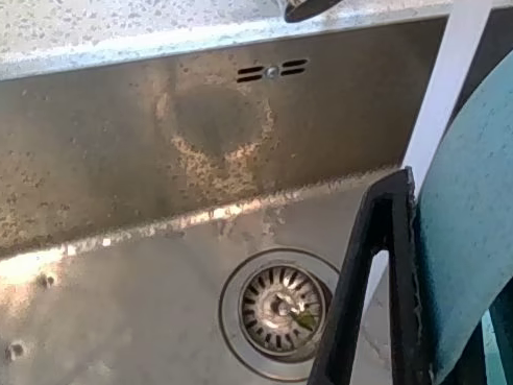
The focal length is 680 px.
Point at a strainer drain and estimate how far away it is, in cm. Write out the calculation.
Position in the image: (276, 291)
Opposite edges: (256, 370), (289, 249)
Size in pixels = sqrt((289 - 256)^2 + (370 - 249)^2) = 125 px
Real size: about 10.4 cm
Depth = focal length * real size / size in pixels = 680 * 10.4 / 125 = 56.6 cm
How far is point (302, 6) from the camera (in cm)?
36.8
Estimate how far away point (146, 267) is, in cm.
53.5
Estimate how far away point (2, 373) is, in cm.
47.4
